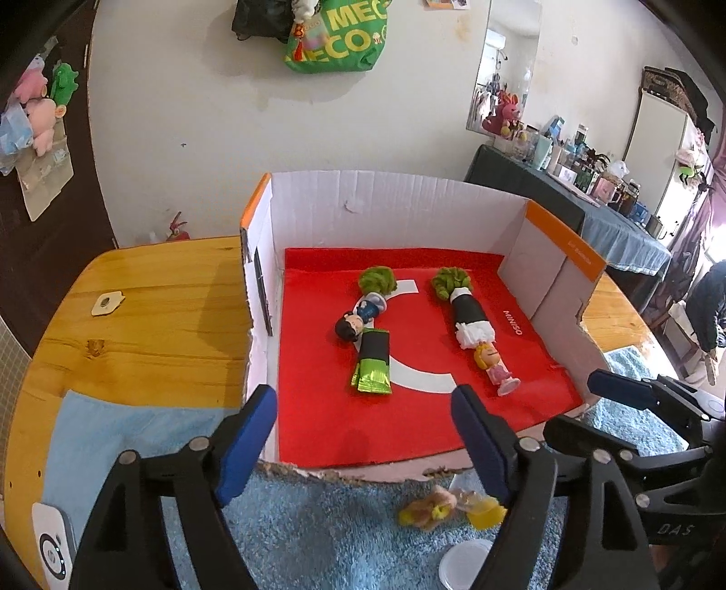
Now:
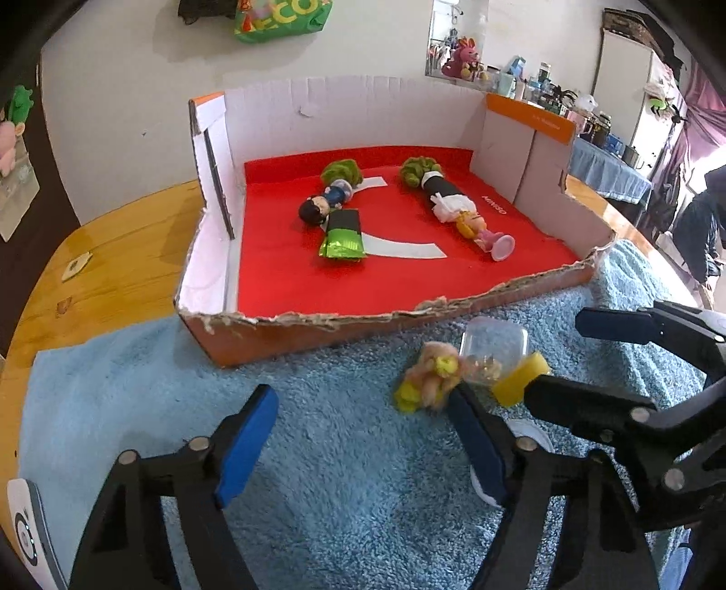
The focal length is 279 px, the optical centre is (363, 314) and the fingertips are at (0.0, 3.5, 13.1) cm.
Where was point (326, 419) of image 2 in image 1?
[344, 524]
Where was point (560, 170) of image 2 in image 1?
[580, 303]
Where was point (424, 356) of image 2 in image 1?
[427, 500]
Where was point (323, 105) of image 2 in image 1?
[368, 202]
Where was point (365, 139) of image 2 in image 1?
[404, 239]
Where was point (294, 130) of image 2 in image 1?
[337, 223]
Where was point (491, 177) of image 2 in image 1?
[515, 287]
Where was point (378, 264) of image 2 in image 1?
[401, 395]
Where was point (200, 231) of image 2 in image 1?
[251, 363]
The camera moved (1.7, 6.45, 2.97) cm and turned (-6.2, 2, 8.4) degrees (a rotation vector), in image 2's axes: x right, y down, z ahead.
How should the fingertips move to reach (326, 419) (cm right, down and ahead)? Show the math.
Same point in image 1: (344, 524)
Lens distortion: too large to triangulate
Depth by eye: about 11.3 cm
Right of the camera: about -1.6 cm
Down from the camera: about 4.5 cm
Offset = (right, down, depth) - fingertips = (-1.6, 4.5, 11.3) - (0.0, 3.5, 13.1) = (-1.6, 1.0, -1.8) cm
Would the fingertips close on that exact spot? yes
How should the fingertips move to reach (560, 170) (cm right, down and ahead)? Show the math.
Same point in image 1: (580, 303)
Lens distortion: too large to triangulate
Depth by eye: about 17.4 cm
Right of the camera: about 17.2 cm
Down from the camera: about -12.6 cm
Offset = (right, down, depth) - fingertips = (17.2, -12.6, 17.4) - (0.0, 3.5, 13.1) = (17.2, -16.1, 4.3) cm
Would the fingertips close on that exact spot? no
